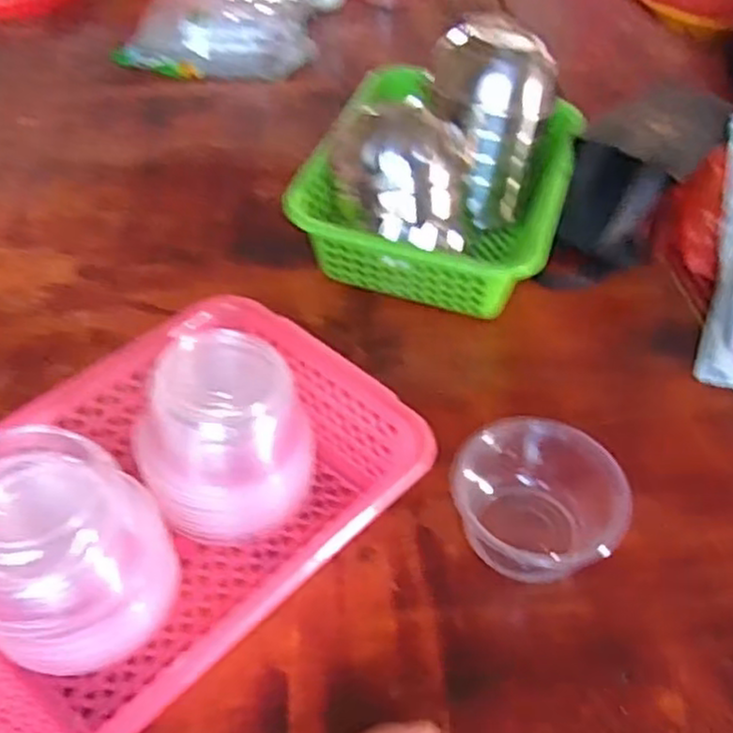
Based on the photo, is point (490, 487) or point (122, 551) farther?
point (490, 487)

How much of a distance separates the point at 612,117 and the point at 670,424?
13.13 inches

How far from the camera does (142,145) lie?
851 mm

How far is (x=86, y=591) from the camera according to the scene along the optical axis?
1.361 ft

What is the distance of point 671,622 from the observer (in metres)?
0.468

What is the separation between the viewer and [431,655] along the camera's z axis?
0.447 metres

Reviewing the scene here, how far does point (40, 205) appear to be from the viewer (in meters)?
0.771

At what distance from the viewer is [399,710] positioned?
42.3 cm

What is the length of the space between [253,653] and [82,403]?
0.207m

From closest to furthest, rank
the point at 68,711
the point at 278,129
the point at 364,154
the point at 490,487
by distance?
the point at 68,711, the point at 490,487, the point at 364,154, the point at 278,129

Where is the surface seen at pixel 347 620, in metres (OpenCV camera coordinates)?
(-0.012, 0.168, 0.465)

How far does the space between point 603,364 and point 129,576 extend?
42.0 cm

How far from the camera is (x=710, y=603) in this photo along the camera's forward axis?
0.480 metres

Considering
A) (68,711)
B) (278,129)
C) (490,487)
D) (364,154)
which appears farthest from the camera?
(278,129)

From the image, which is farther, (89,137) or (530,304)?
(89,137)

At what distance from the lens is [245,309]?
548 millimetres

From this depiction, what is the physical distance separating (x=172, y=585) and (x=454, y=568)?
188 millimetres

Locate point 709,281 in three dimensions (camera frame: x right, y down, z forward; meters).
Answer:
(0.329, -0.079, 0.704)

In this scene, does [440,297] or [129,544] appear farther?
[440,297]

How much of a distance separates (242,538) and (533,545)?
0.208m

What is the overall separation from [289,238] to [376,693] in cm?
44.7

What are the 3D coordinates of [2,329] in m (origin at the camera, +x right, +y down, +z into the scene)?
(-0.309, -0.027, 0.656)

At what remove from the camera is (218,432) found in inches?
18.49
